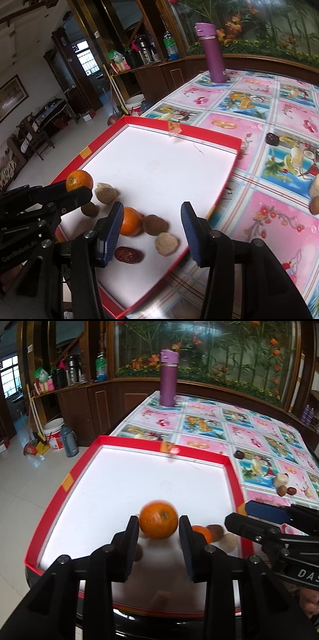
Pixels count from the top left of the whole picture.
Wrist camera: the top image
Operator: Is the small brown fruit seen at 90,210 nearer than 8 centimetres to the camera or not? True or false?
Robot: false
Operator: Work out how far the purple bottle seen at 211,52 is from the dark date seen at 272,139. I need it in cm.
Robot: about 36.4 centimetres
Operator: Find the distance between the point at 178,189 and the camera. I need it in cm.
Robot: about 19.3 centimetres
